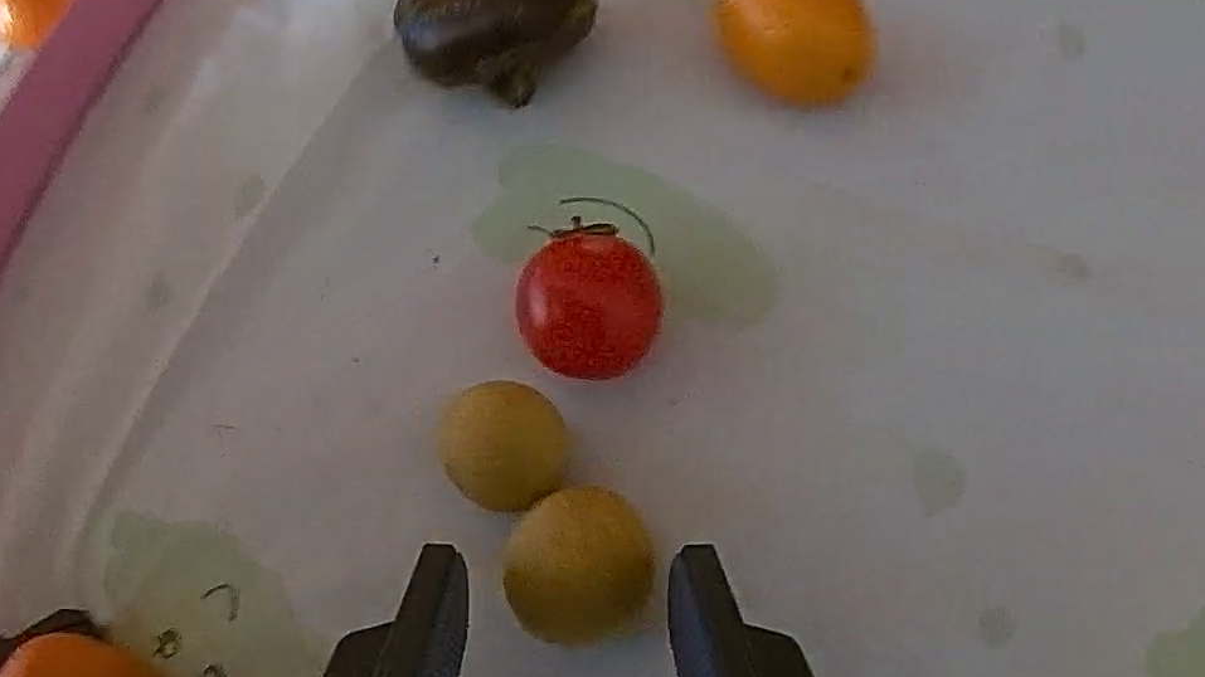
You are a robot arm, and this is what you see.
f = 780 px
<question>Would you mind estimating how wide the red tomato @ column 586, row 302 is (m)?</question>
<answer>0.027 metres</answer>
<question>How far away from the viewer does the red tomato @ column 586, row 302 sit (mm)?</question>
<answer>140 millimetres</answer>
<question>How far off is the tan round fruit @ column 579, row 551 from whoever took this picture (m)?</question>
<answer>0.124 metres</answer>
